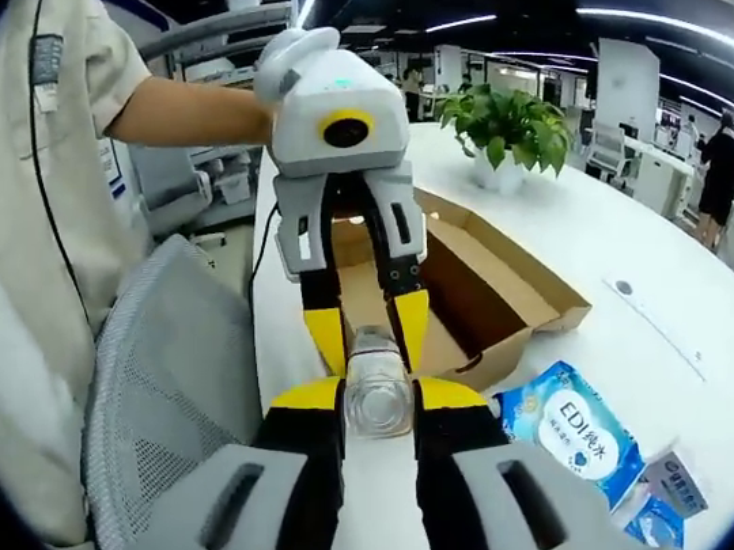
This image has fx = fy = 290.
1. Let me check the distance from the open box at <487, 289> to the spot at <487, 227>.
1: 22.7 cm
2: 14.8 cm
1
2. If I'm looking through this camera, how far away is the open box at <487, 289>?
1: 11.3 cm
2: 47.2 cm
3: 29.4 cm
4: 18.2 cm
3
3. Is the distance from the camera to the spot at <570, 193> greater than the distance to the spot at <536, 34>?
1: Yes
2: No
2
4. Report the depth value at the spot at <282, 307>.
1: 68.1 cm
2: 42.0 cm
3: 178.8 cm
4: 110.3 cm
2
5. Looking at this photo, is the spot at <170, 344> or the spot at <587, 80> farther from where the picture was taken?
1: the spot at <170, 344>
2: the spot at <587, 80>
2
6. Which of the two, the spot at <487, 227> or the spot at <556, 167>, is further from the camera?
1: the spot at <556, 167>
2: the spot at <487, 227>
1
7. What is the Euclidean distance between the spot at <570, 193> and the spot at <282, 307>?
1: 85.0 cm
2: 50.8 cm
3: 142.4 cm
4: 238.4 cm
1
